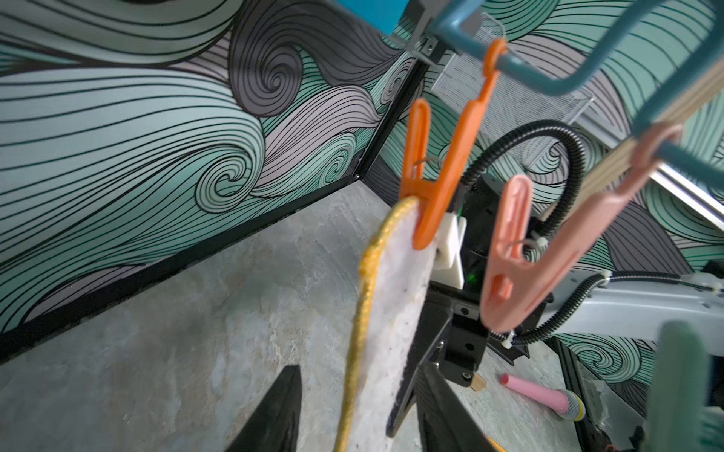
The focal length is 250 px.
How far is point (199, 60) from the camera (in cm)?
24.1
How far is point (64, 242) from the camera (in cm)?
23.9
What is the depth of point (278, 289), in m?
0.393
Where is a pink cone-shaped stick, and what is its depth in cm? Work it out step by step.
Location: (536, 393)
Edge pixels: (510, 373), (584, 414)
Span in the image = sqrt((584 - 510)^2 + (414 - 373)^2) = 85 px
Physical span: about 15.5 cm
Distance from the camera = focal length * physical span / span in the image = 250 * 15.5 / 85 = 45.6 cm
